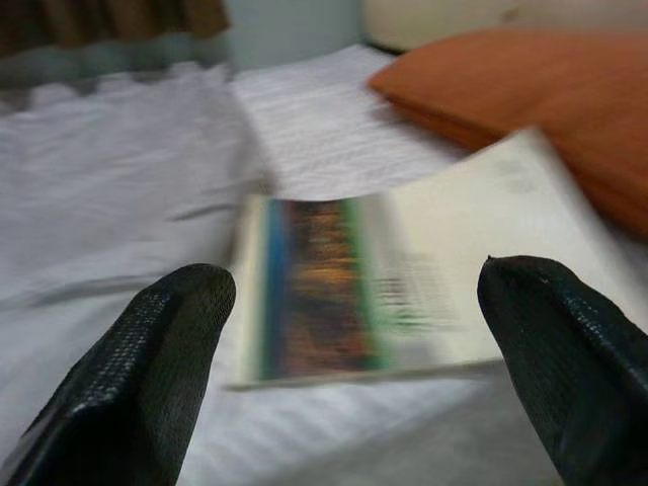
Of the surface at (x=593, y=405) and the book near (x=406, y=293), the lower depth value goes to the surface at (x=593, y=405).
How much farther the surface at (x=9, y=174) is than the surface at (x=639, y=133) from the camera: 27.5 cm.
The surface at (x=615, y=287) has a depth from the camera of 28.3 cm.
